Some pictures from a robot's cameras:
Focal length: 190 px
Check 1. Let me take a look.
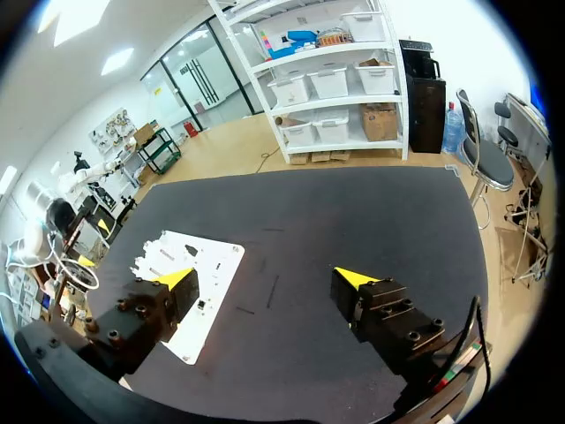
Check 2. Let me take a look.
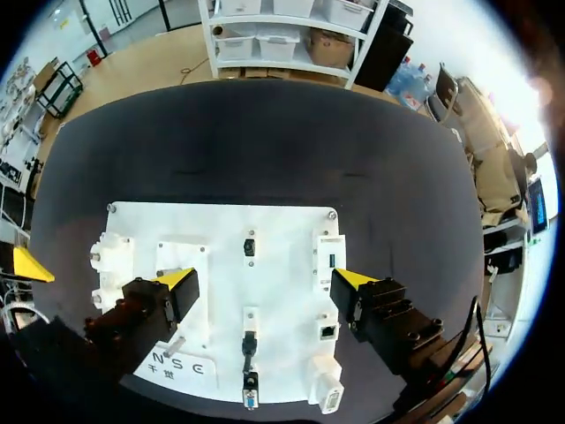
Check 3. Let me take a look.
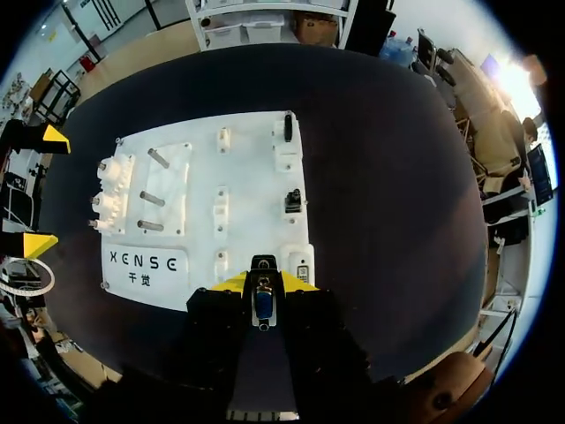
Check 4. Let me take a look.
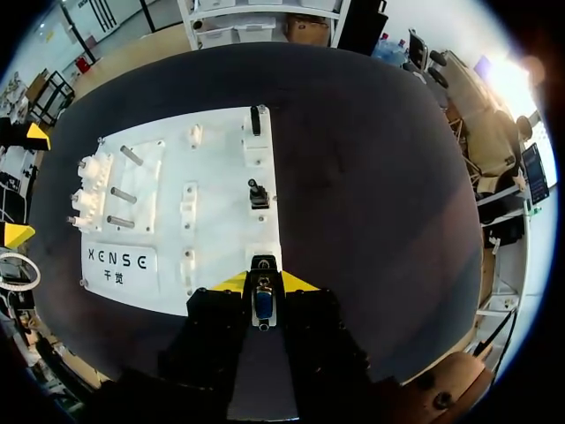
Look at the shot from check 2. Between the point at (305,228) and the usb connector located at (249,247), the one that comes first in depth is the usb connector located at (249,247).
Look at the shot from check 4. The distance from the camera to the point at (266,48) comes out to 10.8 in.
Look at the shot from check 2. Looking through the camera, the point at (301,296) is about 6.8 in away.
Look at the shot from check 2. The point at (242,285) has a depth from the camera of 6.9 in.
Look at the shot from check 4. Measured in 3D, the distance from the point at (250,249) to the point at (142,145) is 8.0 in.
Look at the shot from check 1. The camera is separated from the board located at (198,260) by 14.6 in.
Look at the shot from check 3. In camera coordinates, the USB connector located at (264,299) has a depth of 3.3 in.
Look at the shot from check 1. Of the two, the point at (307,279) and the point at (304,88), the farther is the point at (304,88).
